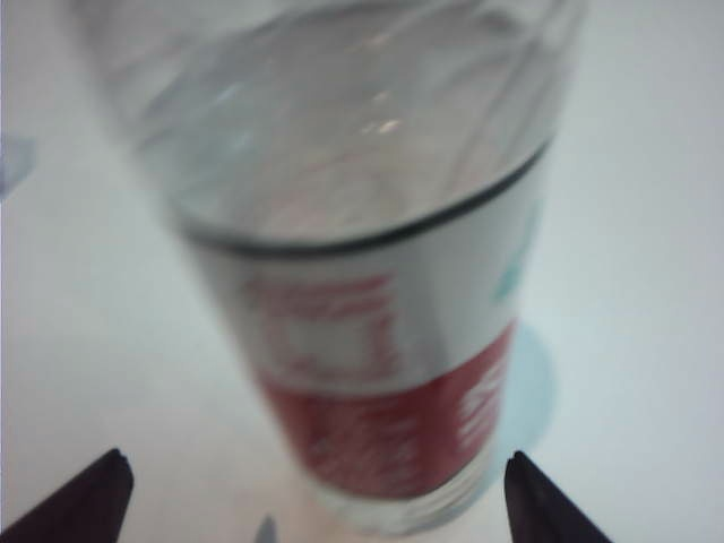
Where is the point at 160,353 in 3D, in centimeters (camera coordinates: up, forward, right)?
(-3.5, 21.8, -8.8)

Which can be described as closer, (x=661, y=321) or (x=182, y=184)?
(x=661, y=321)

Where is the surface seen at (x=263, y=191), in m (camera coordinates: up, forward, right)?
(0.042, 0.274, -0.056)

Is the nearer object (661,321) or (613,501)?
(613,501)

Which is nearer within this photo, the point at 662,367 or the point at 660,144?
the point at 662,367

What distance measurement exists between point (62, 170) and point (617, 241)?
0.313 metres

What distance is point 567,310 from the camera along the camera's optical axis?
0.203 m

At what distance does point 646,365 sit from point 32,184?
33.9 cm

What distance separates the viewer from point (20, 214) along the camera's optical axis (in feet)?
0.967

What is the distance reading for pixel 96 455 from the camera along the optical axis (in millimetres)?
192

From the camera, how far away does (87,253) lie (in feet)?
0.869

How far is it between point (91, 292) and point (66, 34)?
13.03 inches

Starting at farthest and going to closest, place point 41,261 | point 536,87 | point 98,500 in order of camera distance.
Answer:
point 536,87
point 41,261
point 98,500

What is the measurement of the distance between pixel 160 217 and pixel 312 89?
12.8 centimetres

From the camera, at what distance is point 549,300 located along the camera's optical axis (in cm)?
20.7

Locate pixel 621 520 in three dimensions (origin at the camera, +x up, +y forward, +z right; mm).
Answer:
(-75, 154, 76)

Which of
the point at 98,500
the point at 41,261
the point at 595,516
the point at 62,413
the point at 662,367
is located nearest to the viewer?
the point at 98,500

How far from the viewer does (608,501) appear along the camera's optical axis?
15.8 cm

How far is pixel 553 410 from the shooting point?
17.8 centimetres

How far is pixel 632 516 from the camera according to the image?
0.506 feet

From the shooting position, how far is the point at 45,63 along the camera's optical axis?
42.2 cm

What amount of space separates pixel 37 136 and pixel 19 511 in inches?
10.32

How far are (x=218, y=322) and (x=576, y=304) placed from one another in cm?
14.8
